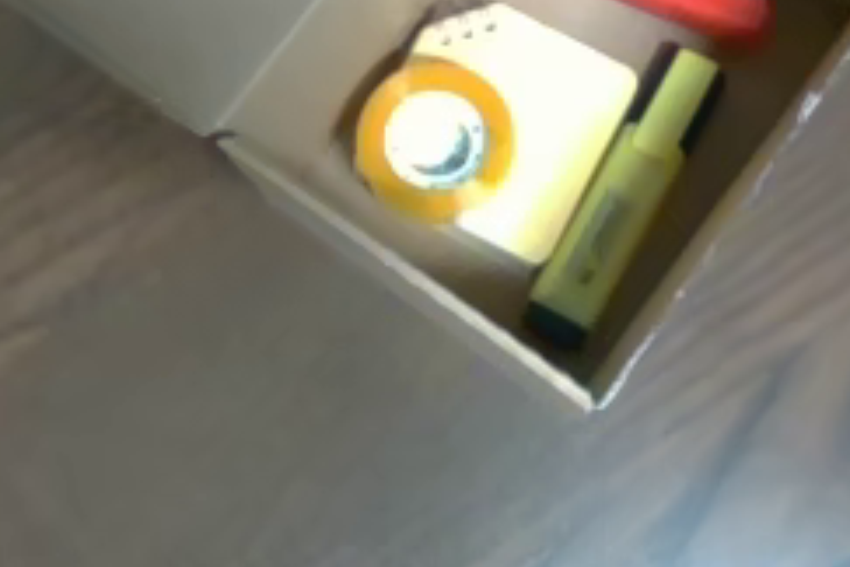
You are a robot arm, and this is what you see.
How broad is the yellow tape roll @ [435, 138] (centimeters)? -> 5.5 cm.
